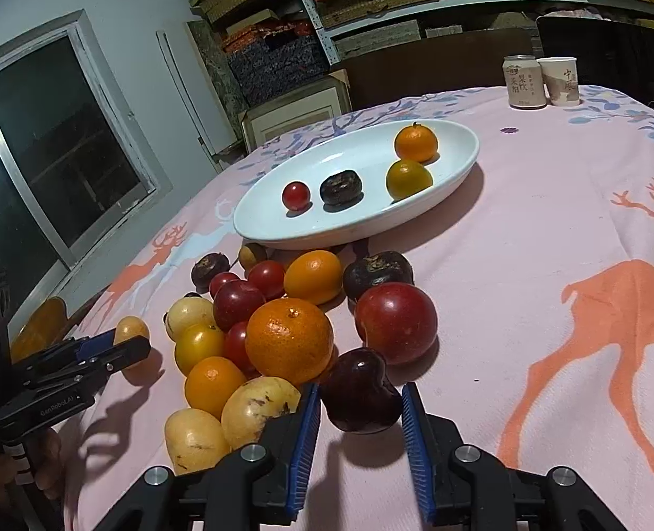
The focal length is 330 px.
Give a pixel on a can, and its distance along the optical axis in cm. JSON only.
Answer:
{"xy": [522, 81], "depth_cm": 38.9}

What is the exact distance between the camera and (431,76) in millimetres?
1183

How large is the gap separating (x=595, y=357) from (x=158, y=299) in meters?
0.367

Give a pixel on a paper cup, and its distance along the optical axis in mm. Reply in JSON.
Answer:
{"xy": [561, 81], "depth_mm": 361}

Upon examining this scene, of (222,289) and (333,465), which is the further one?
(222,289)

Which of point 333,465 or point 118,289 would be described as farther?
point 118,289

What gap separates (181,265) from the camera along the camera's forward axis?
0.363 metres

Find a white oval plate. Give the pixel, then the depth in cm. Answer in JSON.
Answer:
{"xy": [264, 224], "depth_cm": 33.7}

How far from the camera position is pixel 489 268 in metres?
0.184

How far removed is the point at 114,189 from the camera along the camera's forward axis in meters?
1.299

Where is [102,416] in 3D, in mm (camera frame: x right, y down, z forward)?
(-203, 121, 215)

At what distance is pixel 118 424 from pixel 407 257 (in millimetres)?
262

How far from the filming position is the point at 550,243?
176 millimetres

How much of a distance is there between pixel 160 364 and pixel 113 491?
0.382 feet

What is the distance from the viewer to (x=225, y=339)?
0.193 metres

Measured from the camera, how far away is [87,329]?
35.9 cm

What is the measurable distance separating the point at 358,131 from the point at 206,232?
0.243 metres

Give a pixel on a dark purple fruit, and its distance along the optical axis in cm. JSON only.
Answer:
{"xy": [360, 397], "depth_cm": 10.5}

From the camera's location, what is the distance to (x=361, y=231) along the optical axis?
22.8 cm

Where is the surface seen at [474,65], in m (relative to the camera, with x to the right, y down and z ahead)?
(0.570, -0.855, 1.068)

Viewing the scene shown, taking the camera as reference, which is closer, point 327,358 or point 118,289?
point 327,358
